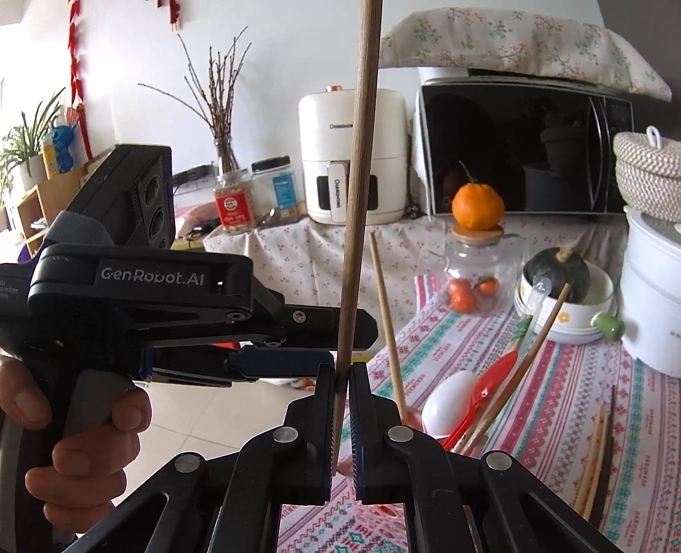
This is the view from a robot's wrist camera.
From the camera's point of view, is the surface at (x=188, y=39) or the surface at (x=576, y=286) farther away? -> surface at (x=188, y=39)
Tell me the distance from the camera to the surface at (x=84, y=262). (in cm) Just the number. -> 7.1
Find the depth of the surface at (x=319, y=343). (in cm) Just the number. -> 12.4
Which has the larger distance to the camera, the surface at (x=436, y=195) or the surface at (x=210, y=178)? -> surface at (x=210, y=178)
